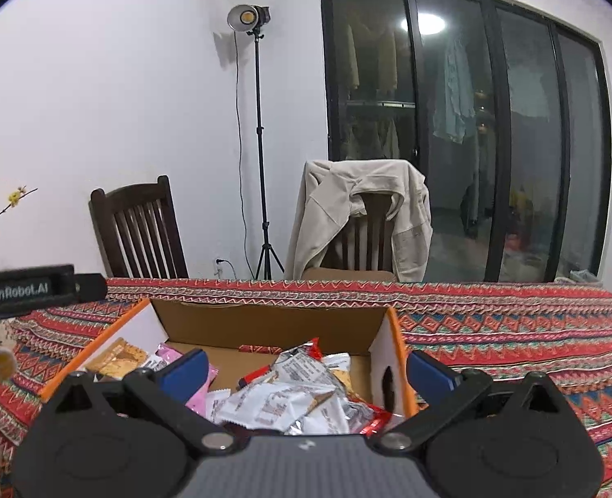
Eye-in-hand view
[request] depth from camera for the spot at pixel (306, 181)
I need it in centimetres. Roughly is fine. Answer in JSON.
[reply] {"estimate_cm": 120}
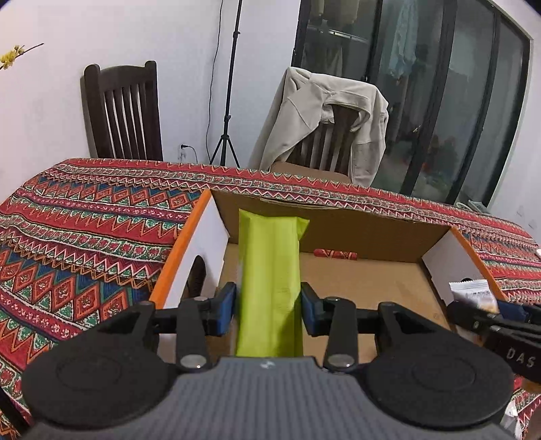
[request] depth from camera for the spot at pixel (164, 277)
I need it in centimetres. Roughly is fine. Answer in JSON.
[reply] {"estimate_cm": 16}
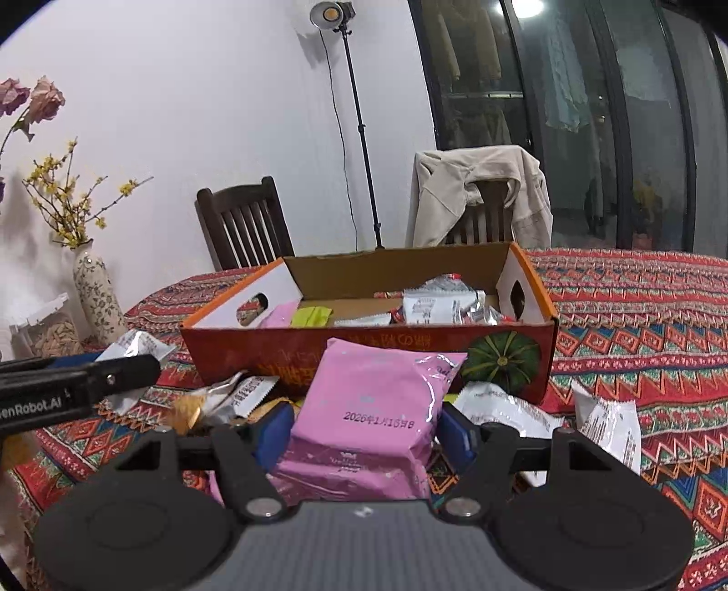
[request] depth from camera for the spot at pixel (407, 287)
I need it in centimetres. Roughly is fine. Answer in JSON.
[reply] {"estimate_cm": 45}
